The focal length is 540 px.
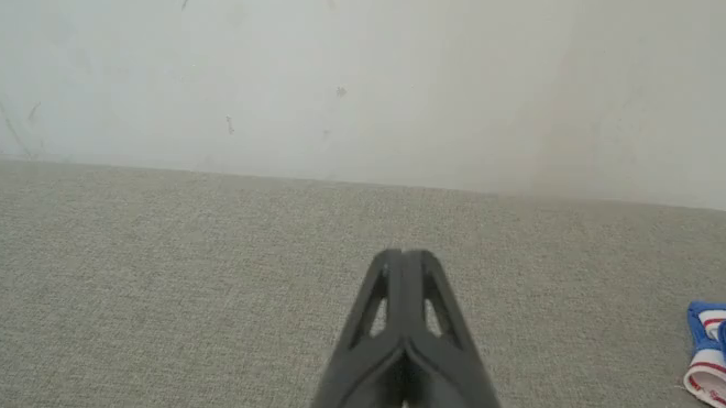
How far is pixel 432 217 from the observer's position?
1.356 feet

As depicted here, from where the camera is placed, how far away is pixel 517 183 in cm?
58.1

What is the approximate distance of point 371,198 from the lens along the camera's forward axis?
0.44m

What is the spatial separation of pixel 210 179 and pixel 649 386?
1.219ft

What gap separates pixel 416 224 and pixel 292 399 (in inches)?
7.31

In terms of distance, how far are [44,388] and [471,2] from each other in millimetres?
450

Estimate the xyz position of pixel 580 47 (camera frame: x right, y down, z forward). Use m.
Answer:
(0.207, -0.149, 0.510)

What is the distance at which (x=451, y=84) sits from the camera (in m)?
0.55

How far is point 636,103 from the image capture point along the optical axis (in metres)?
0.52

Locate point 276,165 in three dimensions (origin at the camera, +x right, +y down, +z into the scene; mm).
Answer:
(-96, -43, 627)

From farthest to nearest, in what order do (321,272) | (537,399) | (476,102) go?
(476,102)
(321,272)
(537,399)

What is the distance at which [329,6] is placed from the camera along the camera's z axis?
53.9 centimetres

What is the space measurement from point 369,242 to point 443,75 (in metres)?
0.24

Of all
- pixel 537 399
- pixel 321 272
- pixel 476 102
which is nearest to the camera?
pixel 537 399

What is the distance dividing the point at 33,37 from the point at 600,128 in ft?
1.97

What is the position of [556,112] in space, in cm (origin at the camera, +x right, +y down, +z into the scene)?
(19.5, -9.3, 54.0)

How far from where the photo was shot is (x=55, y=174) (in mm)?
485

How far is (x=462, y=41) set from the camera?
0.53 m

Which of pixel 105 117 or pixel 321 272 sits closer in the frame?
pixel 321 272

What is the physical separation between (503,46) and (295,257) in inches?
12.12

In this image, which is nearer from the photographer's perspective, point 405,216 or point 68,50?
point 405,216

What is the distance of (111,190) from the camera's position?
45.4 cm

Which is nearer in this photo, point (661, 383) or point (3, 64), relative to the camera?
point (661, 383)
